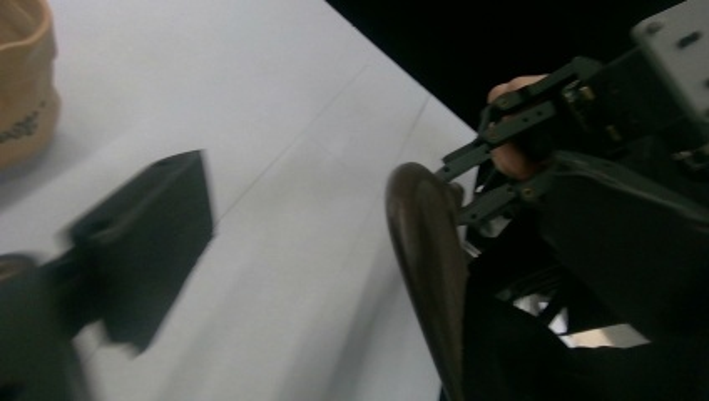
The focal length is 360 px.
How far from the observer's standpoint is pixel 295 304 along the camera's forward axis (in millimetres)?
238

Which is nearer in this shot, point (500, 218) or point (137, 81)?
point (500, 218)

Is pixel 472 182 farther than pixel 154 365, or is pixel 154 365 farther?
pixel 472 182

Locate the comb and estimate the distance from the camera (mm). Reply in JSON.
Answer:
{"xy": [422, 243], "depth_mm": 84}

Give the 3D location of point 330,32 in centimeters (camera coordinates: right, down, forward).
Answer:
(-3.0, -21.0, 45.1)

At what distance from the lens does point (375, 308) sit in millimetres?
274

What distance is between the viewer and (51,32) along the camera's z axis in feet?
0.518

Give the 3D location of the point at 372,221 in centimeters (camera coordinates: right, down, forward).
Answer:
(1.5, 1.8, 32.0)

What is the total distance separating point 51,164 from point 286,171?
148 millimetres

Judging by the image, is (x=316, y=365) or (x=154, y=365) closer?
(x=154, y=365)

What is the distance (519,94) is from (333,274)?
172 millimetres

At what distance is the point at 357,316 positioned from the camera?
0.854 feet

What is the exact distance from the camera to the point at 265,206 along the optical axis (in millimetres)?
265

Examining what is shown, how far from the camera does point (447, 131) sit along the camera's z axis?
494 millimetres

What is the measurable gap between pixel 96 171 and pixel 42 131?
3.3 cm

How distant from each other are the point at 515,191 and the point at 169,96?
248mm

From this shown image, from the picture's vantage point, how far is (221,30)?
13.30 inches

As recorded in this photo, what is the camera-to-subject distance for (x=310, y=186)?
0.301m
